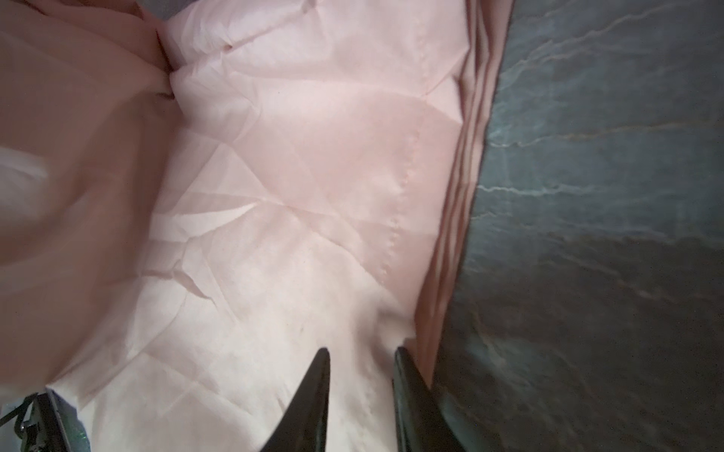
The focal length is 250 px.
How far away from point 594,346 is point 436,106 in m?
0.09

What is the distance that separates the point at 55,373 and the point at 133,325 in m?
0.06

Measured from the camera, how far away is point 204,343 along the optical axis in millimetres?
154

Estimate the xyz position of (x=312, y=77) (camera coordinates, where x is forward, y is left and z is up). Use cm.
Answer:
(12.7, 2.2, 6.7)

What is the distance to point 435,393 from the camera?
0.339 feet

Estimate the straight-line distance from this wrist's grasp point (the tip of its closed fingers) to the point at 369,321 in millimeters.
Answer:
20

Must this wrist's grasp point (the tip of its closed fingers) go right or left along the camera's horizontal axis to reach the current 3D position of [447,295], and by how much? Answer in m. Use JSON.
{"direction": "right", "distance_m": 0.037}

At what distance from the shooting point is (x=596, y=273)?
8.2cm

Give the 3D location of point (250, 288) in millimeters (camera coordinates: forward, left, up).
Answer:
(141, 59, -36)

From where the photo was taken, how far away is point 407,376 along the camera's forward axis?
0.08 m

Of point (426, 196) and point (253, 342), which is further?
point (253, 342)

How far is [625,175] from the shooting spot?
81 mm

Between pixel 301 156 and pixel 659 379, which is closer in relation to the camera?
pixel 659 379

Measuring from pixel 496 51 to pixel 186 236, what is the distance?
0.21 m

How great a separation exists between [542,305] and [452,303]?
3.0 cm

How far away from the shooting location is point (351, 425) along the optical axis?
0.11 m

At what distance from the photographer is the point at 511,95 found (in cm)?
9.8

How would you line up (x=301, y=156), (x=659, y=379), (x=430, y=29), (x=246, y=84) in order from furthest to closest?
(x=246, y=84) → (x=301, y=156) → (x=430, y=29) → (x=659, y=379)

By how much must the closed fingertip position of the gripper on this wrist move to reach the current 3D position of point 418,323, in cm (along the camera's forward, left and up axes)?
(1.1, -2.6, 1.0)

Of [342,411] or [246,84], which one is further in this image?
[246,84]

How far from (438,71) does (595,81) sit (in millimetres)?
52

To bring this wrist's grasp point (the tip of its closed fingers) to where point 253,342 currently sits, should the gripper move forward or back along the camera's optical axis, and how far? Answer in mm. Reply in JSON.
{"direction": "forward", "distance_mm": 40}

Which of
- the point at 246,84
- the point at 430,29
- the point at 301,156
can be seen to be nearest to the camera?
the point at 430,29

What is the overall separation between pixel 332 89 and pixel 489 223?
3.55 inches

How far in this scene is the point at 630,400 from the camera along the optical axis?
0.248ft

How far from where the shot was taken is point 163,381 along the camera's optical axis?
0.16 metres

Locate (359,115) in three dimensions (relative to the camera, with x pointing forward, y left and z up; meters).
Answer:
(0.115, -0.001, 0.044)
